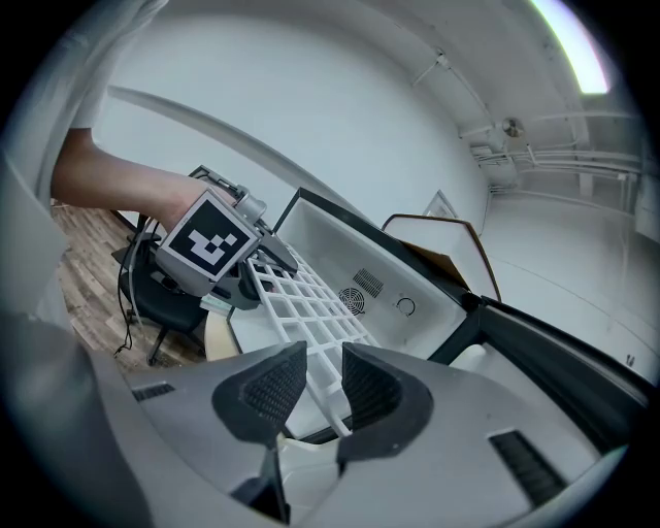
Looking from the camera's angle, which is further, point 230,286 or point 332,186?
point 332,186

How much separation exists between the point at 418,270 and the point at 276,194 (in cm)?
135.7

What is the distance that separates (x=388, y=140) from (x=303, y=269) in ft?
4.91

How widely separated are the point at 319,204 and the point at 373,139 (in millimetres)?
1305

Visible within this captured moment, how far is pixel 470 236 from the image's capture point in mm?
130

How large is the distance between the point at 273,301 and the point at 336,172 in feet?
4.21

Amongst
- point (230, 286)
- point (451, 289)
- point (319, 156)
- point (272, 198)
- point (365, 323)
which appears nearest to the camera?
point (230, 286)

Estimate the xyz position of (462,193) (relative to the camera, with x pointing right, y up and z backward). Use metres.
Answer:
(1.565, 0.832, -1.369)

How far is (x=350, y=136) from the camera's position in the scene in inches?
41.93

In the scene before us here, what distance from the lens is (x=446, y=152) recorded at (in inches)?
46.68

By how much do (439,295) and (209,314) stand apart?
0.61 m

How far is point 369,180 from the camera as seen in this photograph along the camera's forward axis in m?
1.22

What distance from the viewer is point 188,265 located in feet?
0.31

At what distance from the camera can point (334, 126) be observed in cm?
102.1

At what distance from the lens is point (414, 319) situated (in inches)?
13.78

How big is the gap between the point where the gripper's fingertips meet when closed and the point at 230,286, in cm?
9.3

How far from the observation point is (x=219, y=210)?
0.09 metres

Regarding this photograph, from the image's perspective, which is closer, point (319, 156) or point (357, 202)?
point (319, 156)

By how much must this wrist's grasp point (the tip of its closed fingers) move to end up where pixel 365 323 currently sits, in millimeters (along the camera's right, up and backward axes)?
(115, -110, -308)

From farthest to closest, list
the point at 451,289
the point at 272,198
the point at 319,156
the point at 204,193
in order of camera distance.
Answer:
1. the point at 272,198
2. the point at 319,156
3. the point at 451,289
4. the point at 204,193

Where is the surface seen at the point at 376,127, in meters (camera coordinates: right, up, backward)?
(0.431, 1.195, -1.054)

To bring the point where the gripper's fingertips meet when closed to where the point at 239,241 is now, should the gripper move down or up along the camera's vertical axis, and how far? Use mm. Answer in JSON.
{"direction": "up", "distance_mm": 71}

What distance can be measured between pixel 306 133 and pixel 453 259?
1.40 meters

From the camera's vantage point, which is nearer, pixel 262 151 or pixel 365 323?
pixel 365 323

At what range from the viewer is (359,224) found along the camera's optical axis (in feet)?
0.82

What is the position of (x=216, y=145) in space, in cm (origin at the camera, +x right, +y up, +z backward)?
(-99.4, 107.0, -101.2)

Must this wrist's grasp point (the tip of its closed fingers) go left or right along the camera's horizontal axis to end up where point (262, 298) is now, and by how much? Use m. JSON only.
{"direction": "left", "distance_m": 0.060}
